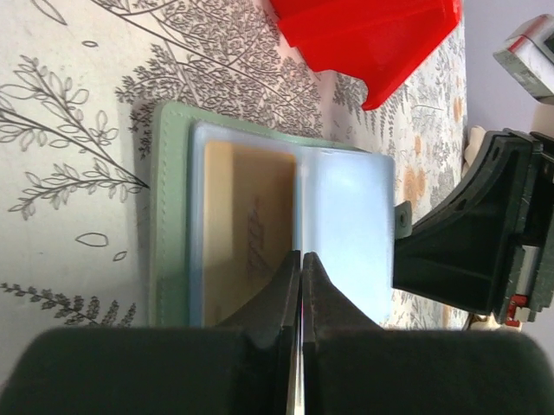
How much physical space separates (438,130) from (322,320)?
0.43 m

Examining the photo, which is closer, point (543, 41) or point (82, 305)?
point (82, 305)

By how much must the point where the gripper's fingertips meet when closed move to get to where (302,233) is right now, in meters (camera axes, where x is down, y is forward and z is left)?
(-0.008, 0.023, -0.001)

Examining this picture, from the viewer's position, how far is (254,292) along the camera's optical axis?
0.499ft

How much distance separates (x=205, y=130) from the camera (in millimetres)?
132

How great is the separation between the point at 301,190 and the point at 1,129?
11.2 centimetres

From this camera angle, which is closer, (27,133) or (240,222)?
(27,133)

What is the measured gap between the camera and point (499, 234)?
0.19 m

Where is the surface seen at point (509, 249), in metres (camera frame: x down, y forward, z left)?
(0.022, 0.187, -0.124)

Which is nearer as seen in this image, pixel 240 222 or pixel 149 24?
pixel 149 24

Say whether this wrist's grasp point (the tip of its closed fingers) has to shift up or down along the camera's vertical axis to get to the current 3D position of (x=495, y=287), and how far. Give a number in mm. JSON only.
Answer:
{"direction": "down", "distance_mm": 25}

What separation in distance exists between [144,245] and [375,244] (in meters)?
0.14

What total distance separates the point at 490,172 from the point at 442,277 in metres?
0.07

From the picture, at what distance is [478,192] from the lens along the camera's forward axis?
190 mm

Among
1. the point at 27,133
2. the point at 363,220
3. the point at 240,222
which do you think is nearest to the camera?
the point at 27,133

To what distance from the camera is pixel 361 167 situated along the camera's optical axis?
21.0cm

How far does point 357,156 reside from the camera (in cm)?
20.8

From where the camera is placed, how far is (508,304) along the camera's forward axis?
189mm

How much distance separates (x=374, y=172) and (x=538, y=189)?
0.09 metres

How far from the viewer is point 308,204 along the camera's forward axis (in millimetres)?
176

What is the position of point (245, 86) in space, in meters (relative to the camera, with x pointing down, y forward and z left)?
(-0.050, 0.158, 0.013)

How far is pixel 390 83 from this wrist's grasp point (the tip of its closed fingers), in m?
0.10

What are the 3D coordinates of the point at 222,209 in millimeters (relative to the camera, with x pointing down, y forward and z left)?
(1, 140, 20)

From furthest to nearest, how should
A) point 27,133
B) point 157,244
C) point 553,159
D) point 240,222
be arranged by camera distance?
point 553,159 > point 240,222 > point 157,244 > point 27,133

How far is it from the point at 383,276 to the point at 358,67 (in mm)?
119

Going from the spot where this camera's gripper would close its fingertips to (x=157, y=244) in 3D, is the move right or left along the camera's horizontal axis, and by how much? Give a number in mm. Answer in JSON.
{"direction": "left", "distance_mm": 47}

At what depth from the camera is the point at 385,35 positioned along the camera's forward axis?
15.5 cm
